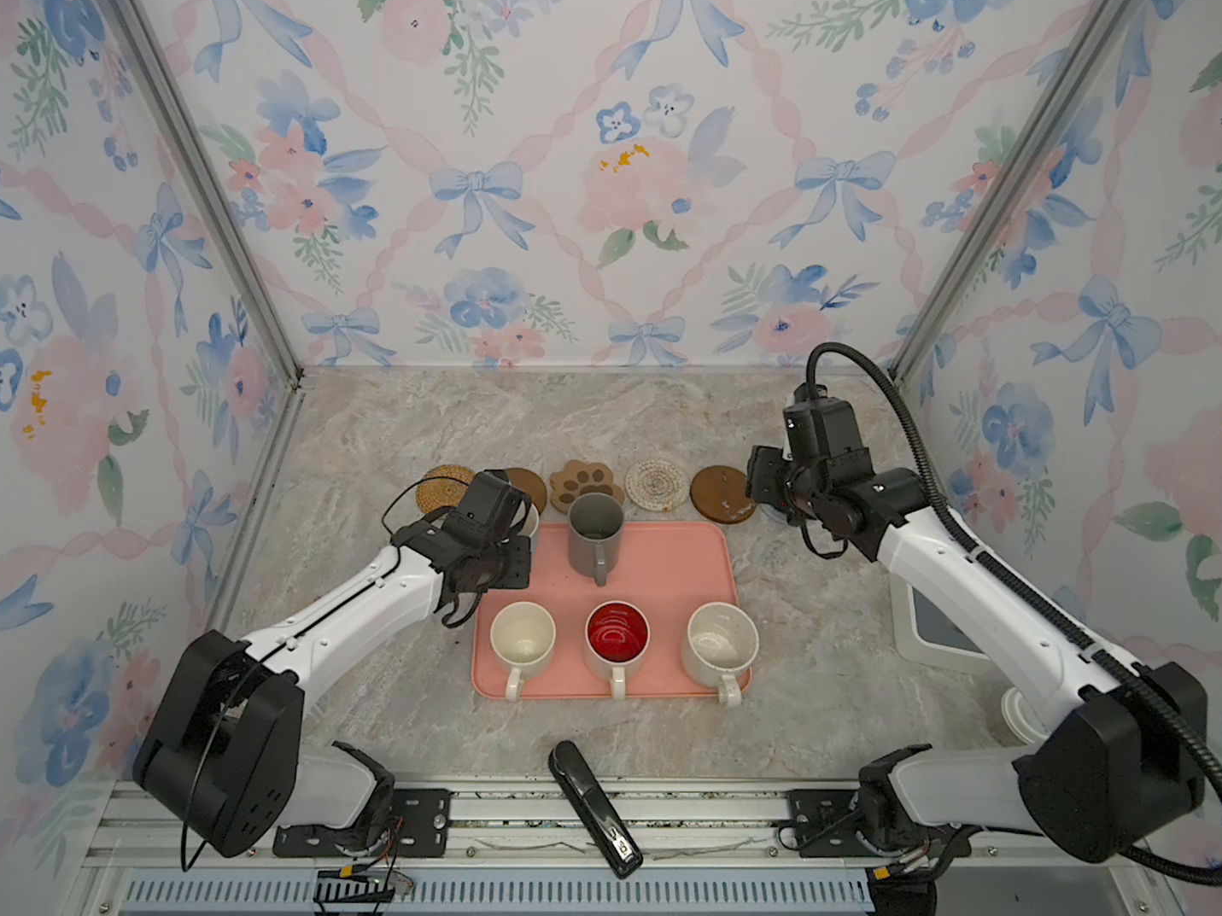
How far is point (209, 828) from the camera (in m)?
0.417
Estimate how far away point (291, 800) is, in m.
0.518
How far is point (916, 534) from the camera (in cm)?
53.6
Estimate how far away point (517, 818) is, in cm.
76.8
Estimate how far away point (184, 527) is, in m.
0.923
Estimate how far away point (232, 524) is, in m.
1.068
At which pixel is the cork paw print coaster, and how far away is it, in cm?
(569, 483), 106.3 cm
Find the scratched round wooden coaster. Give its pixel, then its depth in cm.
(721, 493), 105.0 cm
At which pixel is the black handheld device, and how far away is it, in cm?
(592, 802), 73.0 cm
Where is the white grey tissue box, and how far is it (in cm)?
(918, 623), 85.2 cm
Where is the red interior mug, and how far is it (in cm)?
(618, 633), 88.3 cm
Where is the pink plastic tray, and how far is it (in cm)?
(668, 571), 95.9 cm
